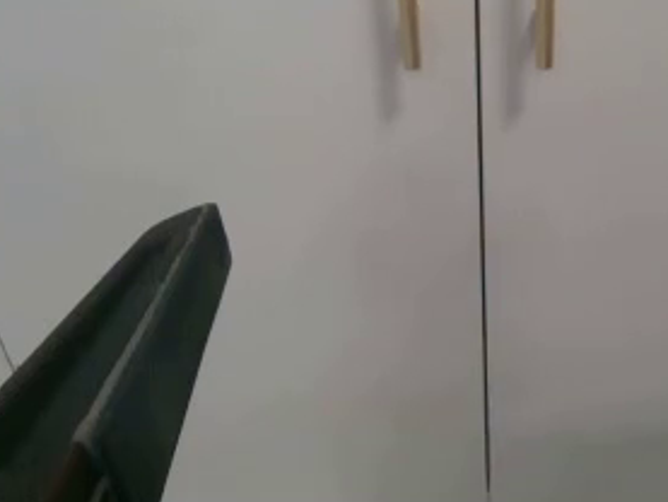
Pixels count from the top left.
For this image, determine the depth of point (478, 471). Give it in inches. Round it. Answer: 29
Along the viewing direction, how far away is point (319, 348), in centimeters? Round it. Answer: 66
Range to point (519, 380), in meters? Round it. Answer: 0.66
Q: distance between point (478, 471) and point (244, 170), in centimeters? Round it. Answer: 37
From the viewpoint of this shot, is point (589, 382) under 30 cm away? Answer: No
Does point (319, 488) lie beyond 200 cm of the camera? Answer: No
